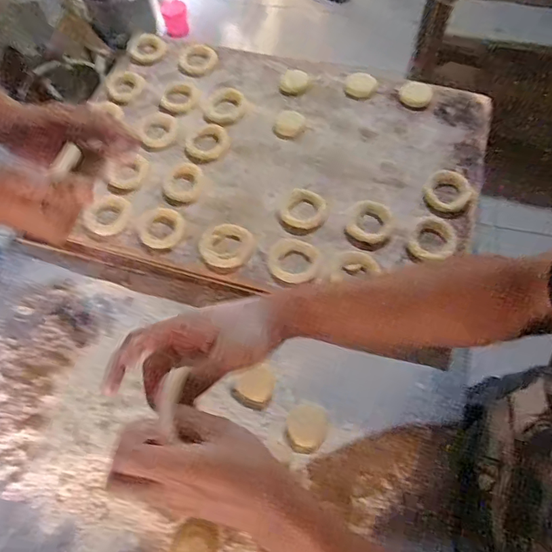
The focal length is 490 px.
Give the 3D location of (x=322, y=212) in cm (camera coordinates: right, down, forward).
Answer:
(6.3, -8.5, 65.5)

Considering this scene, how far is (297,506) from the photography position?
14.01 inches

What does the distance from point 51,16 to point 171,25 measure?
0.973 m

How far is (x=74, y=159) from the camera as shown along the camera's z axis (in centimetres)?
52.2

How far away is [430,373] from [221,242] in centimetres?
30.8

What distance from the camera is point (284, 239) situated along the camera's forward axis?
636 millimetres

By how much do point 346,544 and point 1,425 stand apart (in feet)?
1.363

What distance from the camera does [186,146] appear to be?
0.720m

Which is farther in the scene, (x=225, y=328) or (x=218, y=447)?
(x=225, y=328)

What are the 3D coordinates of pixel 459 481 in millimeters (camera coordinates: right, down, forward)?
(192, 216, 502)

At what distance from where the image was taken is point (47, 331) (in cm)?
61.8

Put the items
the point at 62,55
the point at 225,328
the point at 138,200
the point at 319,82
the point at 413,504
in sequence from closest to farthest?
the point at 225,328 < the point at 413,504 < the point at 138,200 < the point at 319,82 < the point at 62,55

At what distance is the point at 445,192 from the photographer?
662 millimetres

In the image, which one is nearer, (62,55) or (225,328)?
(225,328)

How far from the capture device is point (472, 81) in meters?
2.123

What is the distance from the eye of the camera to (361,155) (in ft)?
2.334

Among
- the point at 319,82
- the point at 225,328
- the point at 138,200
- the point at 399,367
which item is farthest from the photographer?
the point at 319,82

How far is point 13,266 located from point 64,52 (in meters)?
1.423

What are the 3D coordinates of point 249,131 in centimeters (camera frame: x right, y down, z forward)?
(-3.9, -21.7, 73.4)

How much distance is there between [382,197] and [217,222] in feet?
0.747

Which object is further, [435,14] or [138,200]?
[435,14]

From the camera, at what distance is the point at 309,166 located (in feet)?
2.297

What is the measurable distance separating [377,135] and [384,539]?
0.536 metres
